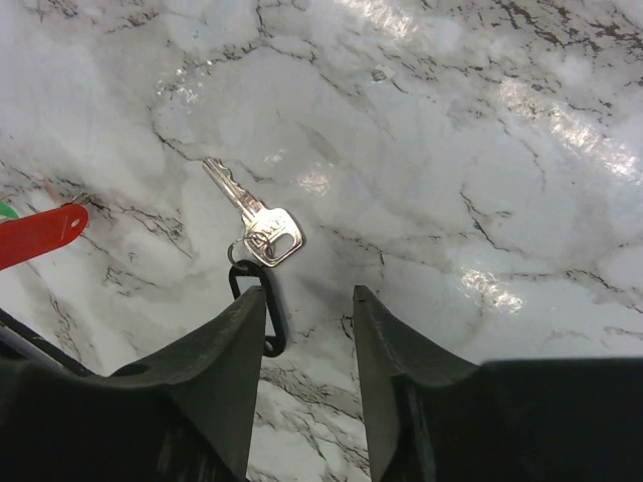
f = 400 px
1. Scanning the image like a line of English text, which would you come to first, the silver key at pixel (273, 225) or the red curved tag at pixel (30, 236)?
the red curved tag
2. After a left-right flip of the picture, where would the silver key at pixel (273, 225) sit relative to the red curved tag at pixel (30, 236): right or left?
left
